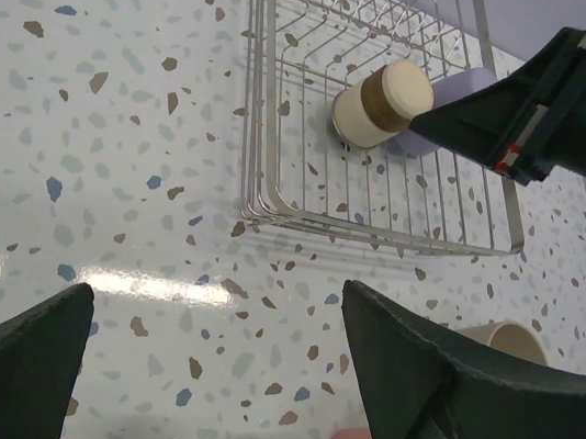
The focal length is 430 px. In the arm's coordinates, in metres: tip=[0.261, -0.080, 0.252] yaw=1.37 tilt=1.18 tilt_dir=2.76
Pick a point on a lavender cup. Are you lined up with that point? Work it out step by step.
Lavender cup: at (461, 85)
Going straight down, the gripper lands at: (111, 326)
Gap right in the picture ≈ 0.321 m
Gap up in the picture ≈ 0.251 m
Picture right, in the arm's axes = (cos(yaw), sin(yaw)) = (cos(1.37), sin(1.37)) = (0.199, 0.980)
Picture up, in the arm's axes = (-sin(yaw), cos(yaw)) = (-0.980, 0.199)
Move = gap right × picture right + gap up × picture up = 0.321 × (0.199, 0.980) + 0.251 × (-0.980, 0.199) = (-0.182, 0.365) m
Goal = tip + move = (0.261, -0.080) + (-0.182, 0.365) = (0.079, 0.285) m
Length of the move = √((-0.182)² + 0.365²) = 0.408 m
Lined up (within 0.02 m)? 0.408 ≥ 0.02, so no
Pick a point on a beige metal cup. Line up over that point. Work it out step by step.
Beige metal cup: at (383, 103)
Going straight down, the gripper lands at: (111, 326)
Gap right in the picture ≈ 0.234 m
Gap up in the picture ≈ 0.220 m
Picture right, in the arm's axes = (cos(yaw), sin(yaw)) = (cos(1.37), sin(1.37)) = (0.199, 0.980)
Picture up, in the arm's axes = (-sin(yaw), cos(yaw)) = (-0.980, 0.199)
Move = gap right × picture right + gap up × picture up = 0.234 × (0.199, 0.980) + 0.220 × (-0.980, 0.199) = (-0.169, 0.273) m
Goal = tip + move = (0.261, -0.080) + (-0.169, 0.273) = (0.092, 0.193) m
Length of the move = √((-0.169)² + 0.273²) = 0.321 m
Lined up to begin with (within 0.02 m)? 0.321 ≥ 0.02, so no
